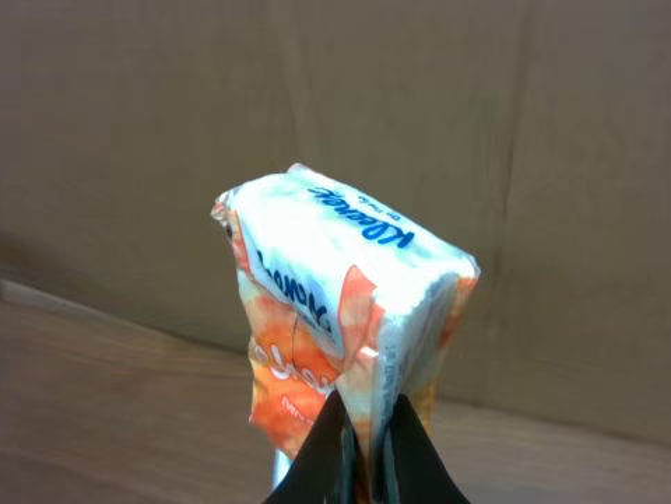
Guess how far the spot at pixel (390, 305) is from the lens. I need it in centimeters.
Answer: 7.9 cm.
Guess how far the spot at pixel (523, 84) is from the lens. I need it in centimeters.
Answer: 23.6 cm.
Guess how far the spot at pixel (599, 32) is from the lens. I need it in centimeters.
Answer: 20.7 cm.
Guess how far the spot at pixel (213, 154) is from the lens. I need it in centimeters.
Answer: 37.0 cm.
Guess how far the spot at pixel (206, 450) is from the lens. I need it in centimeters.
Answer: 46.6 cm.
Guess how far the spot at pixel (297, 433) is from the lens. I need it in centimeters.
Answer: 11.8 cm.
